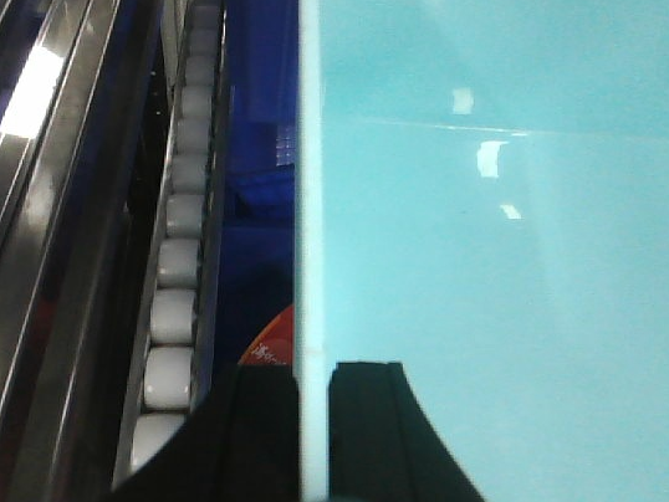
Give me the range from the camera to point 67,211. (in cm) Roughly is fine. 37 centimetres
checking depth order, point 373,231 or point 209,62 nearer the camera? point 373,231
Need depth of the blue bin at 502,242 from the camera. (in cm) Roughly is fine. 23 centimetres
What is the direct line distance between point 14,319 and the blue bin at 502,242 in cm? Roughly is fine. 25 centimetres
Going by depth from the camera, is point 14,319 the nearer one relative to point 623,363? no
